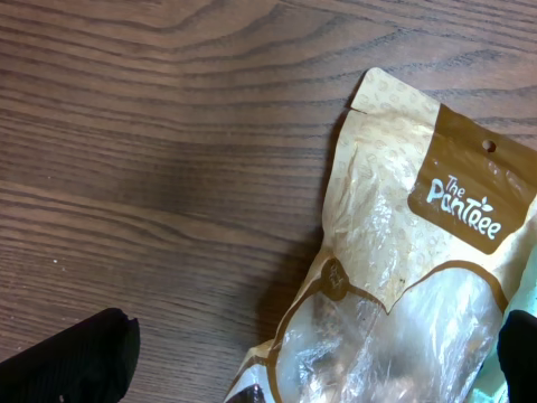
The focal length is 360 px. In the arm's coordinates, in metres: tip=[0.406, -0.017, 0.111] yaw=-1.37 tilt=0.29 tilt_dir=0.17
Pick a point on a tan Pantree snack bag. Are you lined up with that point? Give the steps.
Tan Pantree snack bag: pixel (446, 199)
Where the gripper would land: (302, 227)
Offset right in the image ≈ 0.072 m
Offset up in the image ≈ 0.021 m
Image right, in the arm's axes = (cos(yaw), sin(yaw)) = (cos(-1.37), sin(-1.37)) = (0.199, -0.980)
Image up, in the arm's axes = (-sin(yaw), cos(yaw)) = (0.980, 0.199)
Move = offset right · image right + offset up · image up = 0.072 · (0.199, -0.980) + 0.021 · (0.980, 0.199) = (0.035, -0.066) m
Goal = tip + move = (0.406, -0.017) + (0.035, -0.066) = (0.441, -0.083) m
Length of the move = √(0.035² + (-0.066)²) = 0.075 m
Lined up (within 0.02 m)? 0.075 ≥ 0.02, so no
